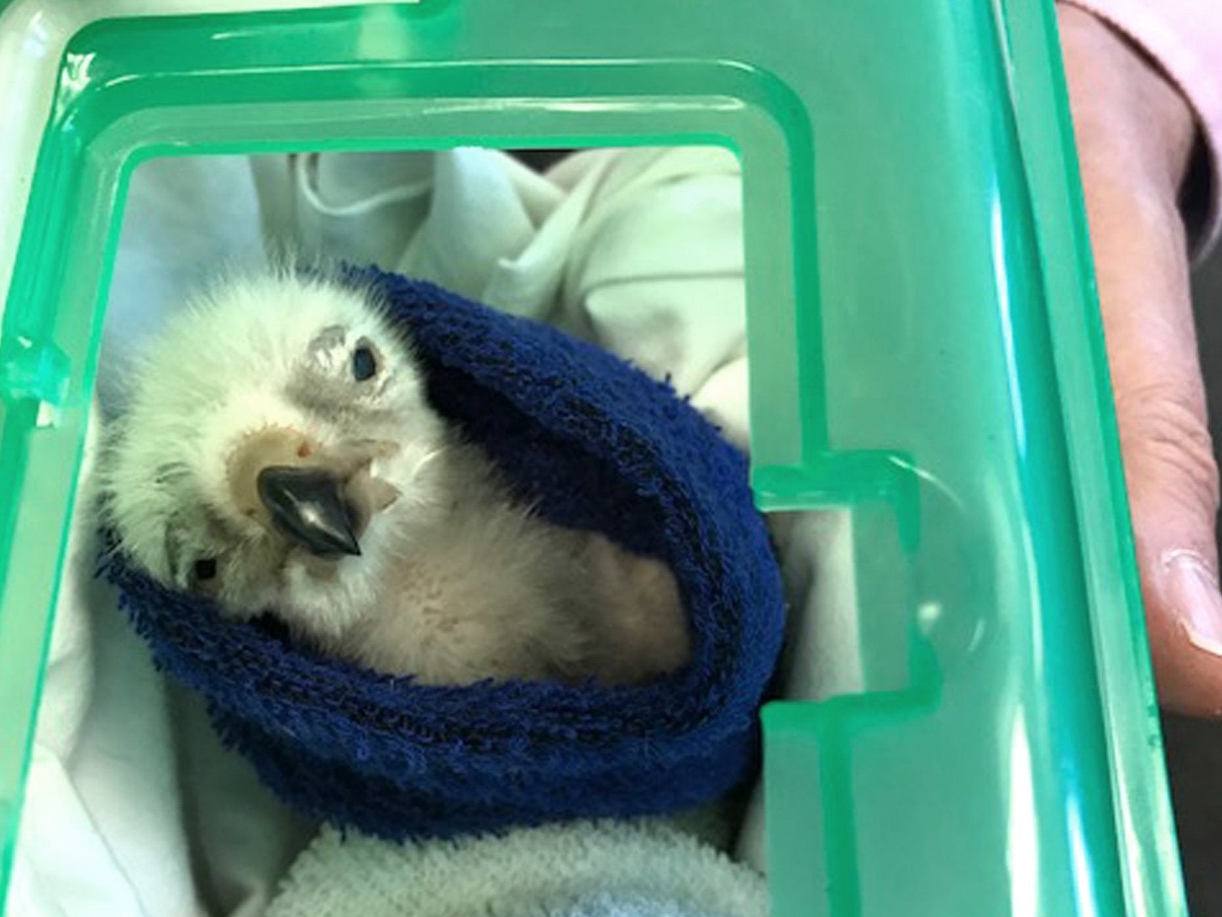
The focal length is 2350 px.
| the spot at 965,262 / the blue fuzzy towel @ 518,728 distance (inches) | 4 |
| measured depth of the baby bird chick @ 361,503 (inches) | 15 |
| range to the spot at 0,369 (inches) | 13 |
